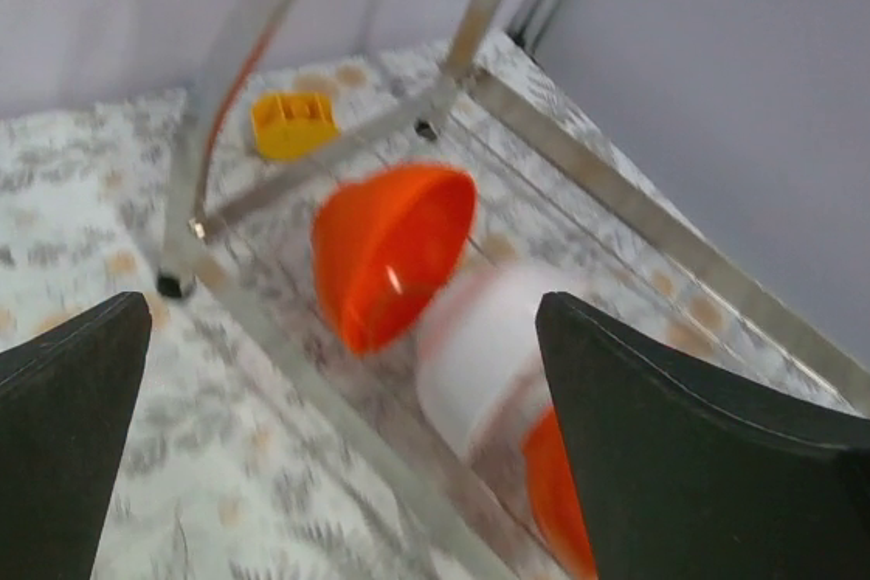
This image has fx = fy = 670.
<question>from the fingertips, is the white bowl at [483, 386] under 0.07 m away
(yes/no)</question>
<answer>No.</answer>
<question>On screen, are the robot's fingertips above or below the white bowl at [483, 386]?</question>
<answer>Above.</answer>
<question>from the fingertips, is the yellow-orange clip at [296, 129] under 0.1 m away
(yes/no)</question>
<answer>No.</answer>
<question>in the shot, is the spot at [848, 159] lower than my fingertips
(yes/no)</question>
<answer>No.</answer>
